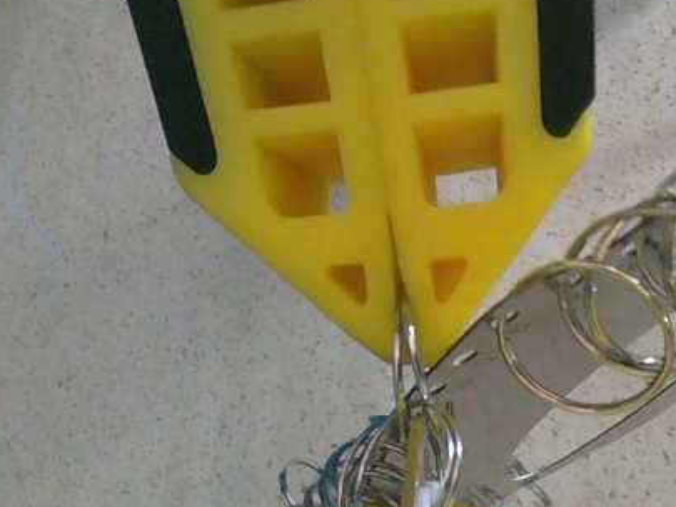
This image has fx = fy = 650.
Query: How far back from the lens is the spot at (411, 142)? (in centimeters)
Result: 7.5
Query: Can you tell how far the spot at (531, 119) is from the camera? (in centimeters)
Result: 7.2
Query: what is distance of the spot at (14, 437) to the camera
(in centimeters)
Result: 46.6
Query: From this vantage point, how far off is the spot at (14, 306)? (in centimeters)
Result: 50.9
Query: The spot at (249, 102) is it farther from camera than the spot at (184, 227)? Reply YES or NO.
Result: NO.
